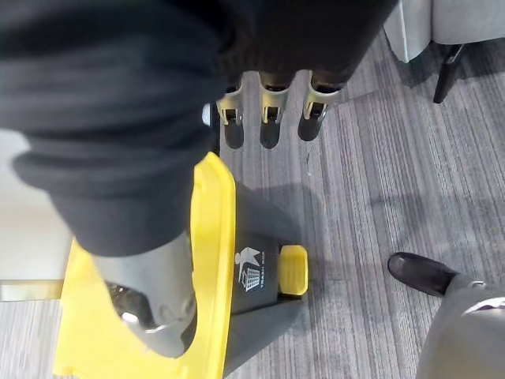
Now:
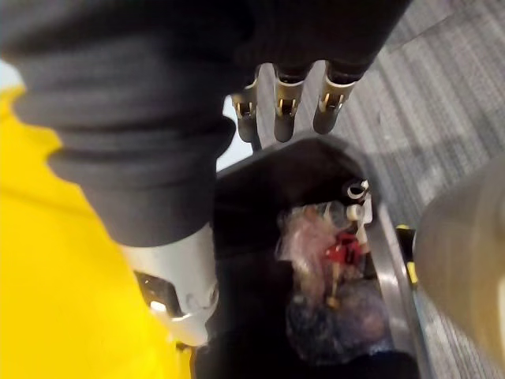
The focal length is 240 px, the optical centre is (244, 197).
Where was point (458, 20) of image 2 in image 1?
[380, 95]
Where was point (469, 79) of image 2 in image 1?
[374, 144]
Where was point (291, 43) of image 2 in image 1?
on the gripper
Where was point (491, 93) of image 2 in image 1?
[386, 158]
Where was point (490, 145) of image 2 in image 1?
[374, 198]
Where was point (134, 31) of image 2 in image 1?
on the gripper
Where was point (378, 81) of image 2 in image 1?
hidden
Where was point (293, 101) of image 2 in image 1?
on the gripper
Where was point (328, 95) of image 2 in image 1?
on the gripper
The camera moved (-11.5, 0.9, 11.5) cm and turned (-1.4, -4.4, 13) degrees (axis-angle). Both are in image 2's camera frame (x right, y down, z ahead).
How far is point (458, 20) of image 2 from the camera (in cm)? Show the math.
In image 1: (380, 95)
Lens distortion: too large to triangulate
Depth by eye ~ 50.3 cm
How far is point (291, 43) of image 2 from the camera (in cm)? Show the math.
In image 1: it moves with the camera, so can't triangulate
Depth by eye ~ 6.1 cm
